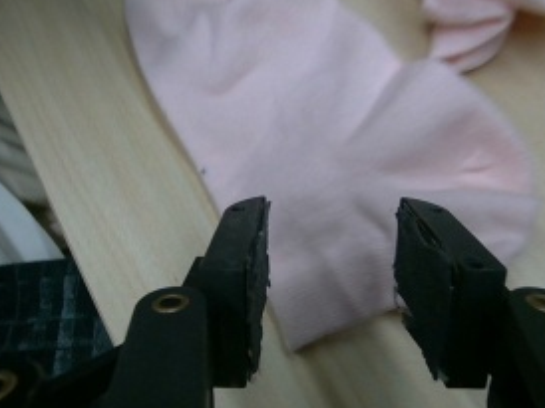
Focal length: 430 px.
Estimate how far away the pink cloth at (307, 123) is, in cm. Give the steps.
Physical span ≈ 8.5 cm
Opposite edges: (204, 179), (426, 59)
Span in the image = √((426 − 204)² + (179 − 59)²) = 252 px
Distance from the camera = focal length × physical span / span in the image = 430 × 8.5 / 252 = 14.5 cm
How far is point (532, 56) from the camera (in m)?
0.159
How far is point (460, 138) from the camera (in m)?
0.137
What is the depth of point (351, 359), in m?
0.124
